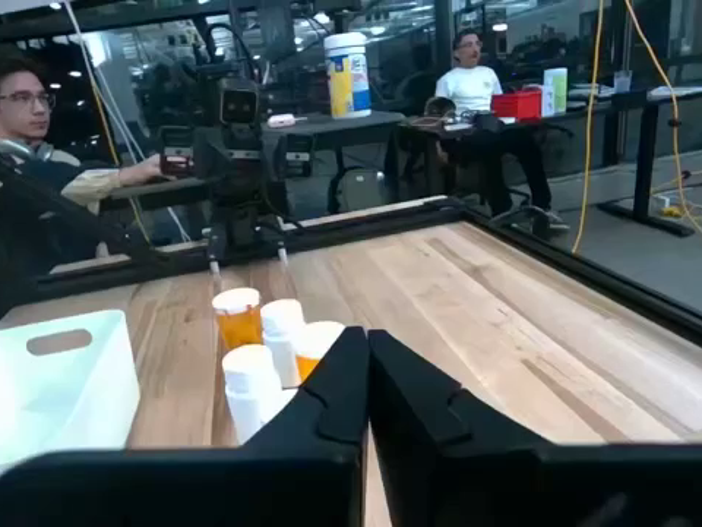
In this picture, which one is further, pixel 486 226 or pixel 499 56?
pixel 499 56

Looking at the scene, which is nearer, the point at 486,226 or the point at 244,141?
the point at 244,141

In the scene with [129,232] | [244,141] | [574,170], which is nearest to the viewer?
[244,141]

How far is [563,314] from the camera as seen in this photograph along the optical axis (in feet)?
1.588

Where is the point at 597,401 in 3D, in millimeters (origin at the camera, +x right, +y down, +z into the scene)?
(184, 103, 360)

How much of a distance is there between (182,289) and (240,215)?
0.144 metres

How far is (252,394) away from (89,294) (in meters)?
0.508

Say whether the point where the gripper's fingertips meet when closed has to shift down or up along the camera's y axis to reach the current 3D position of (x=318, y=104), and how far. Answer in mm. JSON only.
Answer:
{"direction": "up", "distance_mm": 480}

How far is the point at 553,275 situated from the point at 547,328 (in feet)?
0.413

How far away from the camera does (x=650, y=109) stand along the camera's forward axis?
9.521ft

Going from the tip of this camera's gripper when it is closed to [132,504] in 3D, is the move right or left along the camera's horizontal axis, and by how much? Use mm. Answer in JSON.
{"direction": "left", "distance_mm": 22}

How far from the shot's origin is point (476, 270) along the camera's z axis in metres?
0.619

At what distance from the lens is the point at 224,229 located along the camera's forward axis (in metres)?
0.760

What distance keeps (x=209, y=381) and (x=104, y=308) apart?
0.301 m

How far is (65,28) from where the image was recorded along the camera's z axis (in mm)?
3292

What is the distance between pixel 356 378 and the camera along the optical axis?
0.078 metres

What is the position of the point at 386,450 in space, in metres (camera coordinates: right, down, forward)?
(0.006, 0.033, 0.084)

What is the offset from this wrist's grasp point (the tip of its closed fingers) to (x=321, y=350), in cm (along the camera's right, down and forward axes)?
(-2.7, 4.6, 24.4)

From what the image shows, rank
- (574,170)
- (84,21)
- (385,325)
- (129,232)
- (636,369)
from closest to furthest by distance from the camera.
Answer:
(636,369) < (385,325) < (129,232) < (84,21) < (574,170)

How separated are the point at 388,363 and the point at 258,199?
2.238 feet

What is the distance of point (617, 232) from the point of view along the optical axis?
313.1cm

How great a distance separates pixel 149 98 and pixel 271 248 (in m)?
3.318

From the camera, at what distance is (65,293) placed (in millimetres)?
709

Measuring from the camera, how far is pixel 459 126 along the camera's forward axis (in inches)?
98.08

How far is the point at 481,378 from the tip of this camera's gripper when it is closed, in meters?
0.321

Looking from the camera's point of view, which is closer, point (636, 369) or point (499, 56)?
point (636, 369)

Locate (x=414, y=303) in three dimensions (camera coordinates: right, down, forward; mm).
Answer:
(73, 46, 550)
